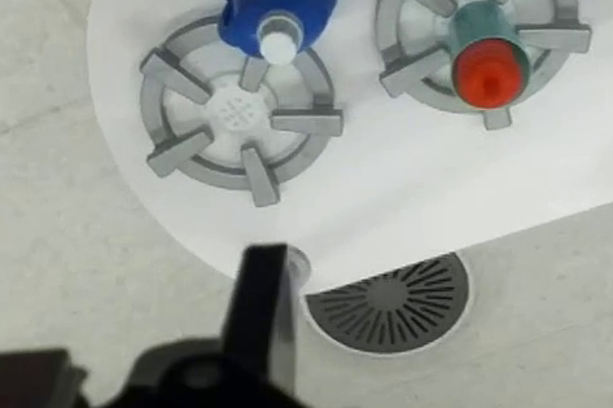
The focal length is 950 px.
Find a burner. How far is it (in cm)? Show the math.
Position in the image: (241, 117)
Edge pixels: (142, 84), (329, 140)
Size in pixels = sqrt((329 - 142)^2 + (140 - 84)^2) = 195 px
Physical size: about 12.9 cm
Depth = focal length * physical size / size in pixels = 950 * 12.9 / 195 = 62.8 cm
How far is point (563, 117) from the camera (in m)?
0.656
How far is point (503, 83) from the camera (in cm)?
52.1
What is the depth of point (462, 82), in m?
0.530
